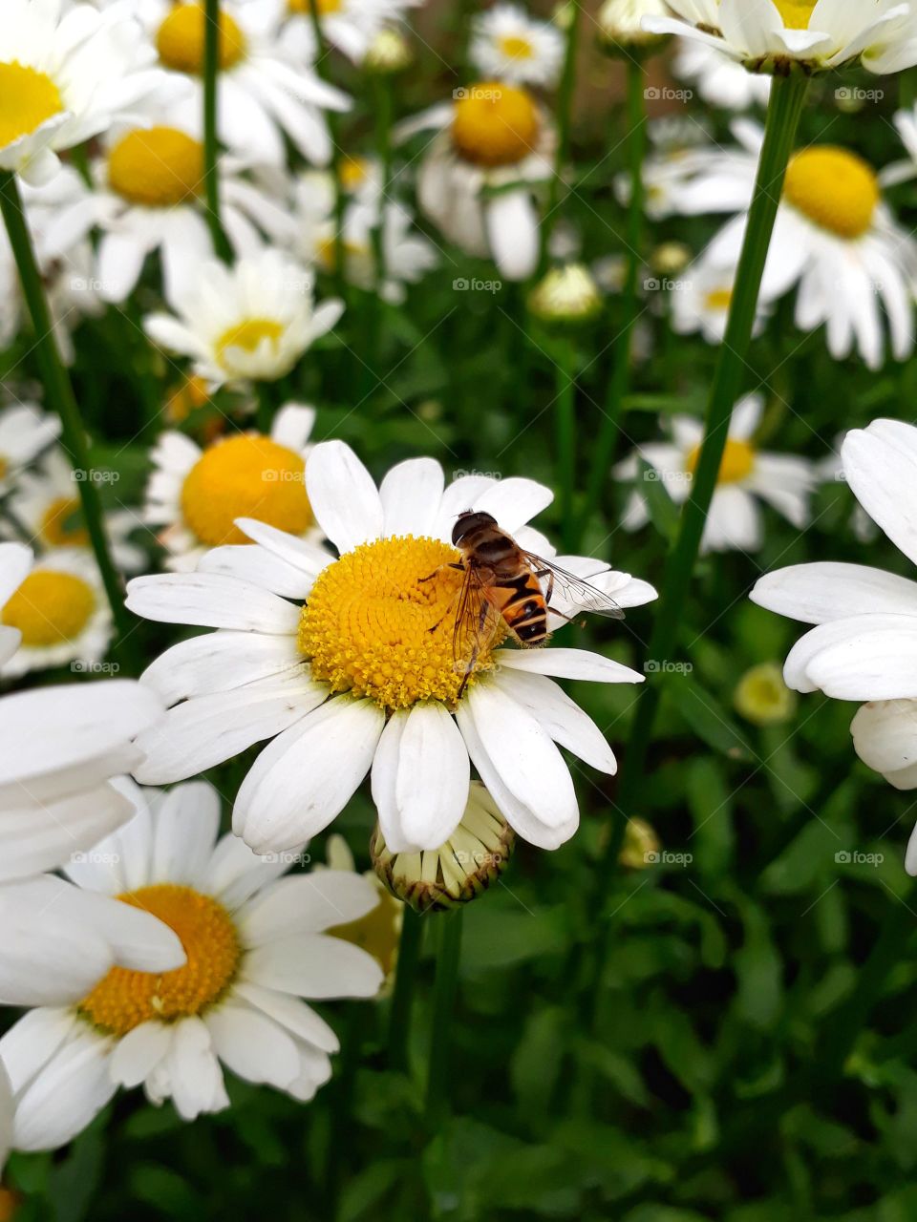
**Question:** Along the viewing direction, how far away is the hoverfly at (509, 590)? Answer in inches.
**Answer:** 5.8 inches

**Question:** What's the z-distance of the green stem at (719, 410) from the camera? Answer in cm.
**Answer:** 15.6 centimetres

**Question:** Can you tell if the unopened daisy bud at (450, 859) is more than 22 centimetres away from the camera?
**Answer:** no

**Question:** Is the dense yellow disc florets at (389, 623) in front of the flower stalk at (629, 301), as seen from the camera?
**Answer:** yes

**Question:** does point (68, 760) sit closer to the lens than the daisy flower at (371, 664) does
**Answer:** yes

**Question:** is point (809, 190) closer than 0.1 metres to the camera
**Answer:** no

